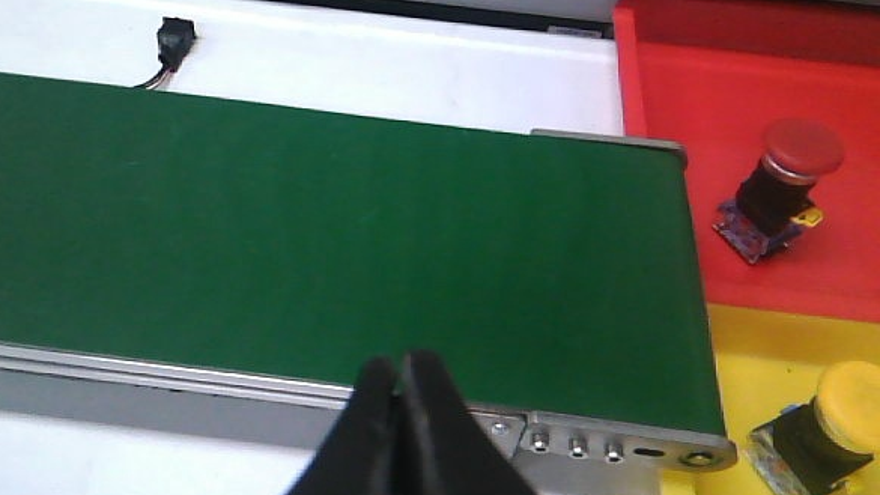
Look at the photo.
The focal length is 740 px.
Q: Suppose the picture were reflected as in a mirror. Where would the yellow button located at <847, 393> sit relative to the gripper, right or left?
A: left
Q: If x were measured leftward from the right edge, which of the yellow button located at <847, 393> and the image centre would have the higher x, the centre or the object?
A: the centre
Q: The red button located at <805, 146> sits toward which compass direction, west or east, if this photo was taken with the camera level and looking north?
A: east
